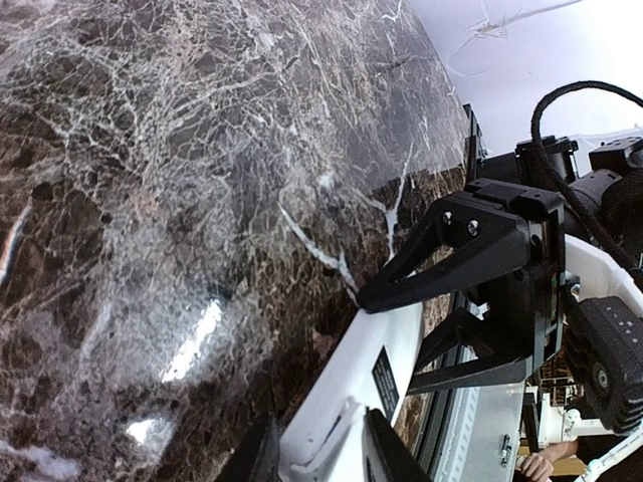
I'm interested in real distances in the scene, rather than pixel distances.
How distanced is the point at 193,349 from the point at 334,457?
0.056 m

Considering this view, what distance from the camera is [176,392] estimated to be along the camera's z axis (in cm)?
9.4

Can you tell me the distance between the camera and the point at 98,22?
0.087 meters

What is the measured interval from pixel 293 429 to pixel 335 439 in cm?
1.3

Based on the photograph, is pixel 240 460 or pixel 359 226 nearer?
pixel 240 460

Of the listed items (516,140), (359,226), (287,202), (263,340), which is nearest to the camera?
(263,340)

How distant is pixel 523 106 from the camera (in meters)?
0.534

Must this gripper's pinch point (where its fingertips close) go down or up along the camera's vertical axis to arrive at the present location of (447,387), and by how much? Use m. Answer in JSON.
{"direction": "down", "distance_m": 0.022}

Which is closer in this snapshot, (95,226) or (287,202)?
(95,226)

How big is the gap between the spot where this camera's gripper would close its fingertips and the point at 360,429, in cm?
2.3

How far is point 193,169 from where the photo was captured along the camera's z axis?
0.113 metres

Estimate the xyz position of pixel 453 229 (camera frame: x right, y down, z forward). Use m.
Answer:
(0.071, -0.007, 0.165)

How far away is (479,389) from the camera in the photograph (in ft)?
1.055

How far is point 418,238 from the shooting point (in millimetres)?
167

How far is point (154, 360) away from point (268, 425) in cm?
3.9

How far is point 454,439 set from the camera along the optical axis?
249mm

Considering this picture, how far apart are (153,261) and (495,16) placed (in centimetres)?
63.0

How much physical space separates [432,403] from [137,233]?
0.760ft

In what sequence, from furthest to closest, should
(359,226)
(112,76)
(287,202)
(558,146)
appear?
1. (558,146)
2. (359,226)
3. (287,202)
4. (112,76)

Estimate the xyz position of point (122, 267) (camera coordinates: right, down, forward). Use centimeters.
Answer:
(-5.5, 0.7, 8.9)

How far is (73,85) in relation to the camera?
0.081m

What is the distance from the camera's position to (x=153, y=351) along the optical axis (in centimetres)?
9.1

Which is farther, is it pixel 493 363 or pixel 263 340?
pixel 493 363

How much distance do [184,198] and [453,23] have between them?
58.7cm

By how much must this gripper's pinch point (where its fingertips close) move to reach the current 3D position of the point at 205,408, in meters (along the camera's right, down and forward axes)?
(-0.038, 0.000, 0.008)

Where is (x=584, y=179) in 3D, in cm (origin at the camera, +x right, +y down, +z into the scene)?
(18.5, -4.3, 18.3)

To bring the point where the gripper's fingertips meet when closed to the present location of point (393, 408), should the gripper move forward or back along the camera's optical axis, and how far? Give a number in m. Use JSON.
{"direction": "forward", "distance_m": 0.050}
